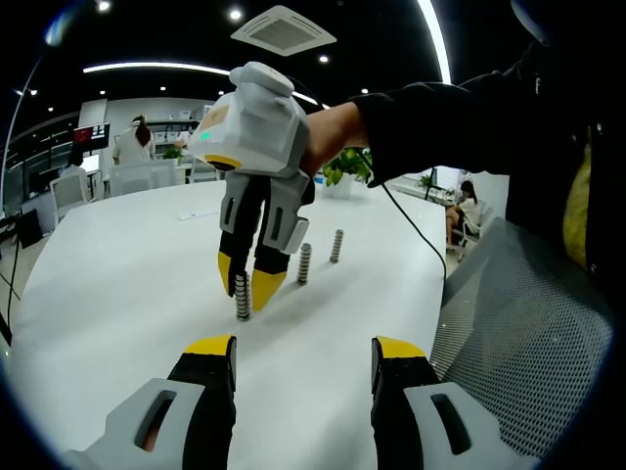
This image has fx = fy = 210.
sensor-to-spring at column 242, row 297 distance (m) = 0.200
point column 349, row 240 depth from viewpoint (m) = 0.474
measured distance point column 400, row 371 to the spring at column 242, row 297 (m) = 0.169
more distant of point column 398, row 283 / point column 237, row 109 = point column 398, row 283
deeper of point column 400, row 371 and point column 294, row 272 = point column 294, row 272
camera range to point column 455, row 314 (m) = 0.246
distance between point column 237, row 109 and point column 294, row 272 (m) = 0.251
point-to-point distance point column 455, row 314–point column 464, row 311 (m) = 0.020
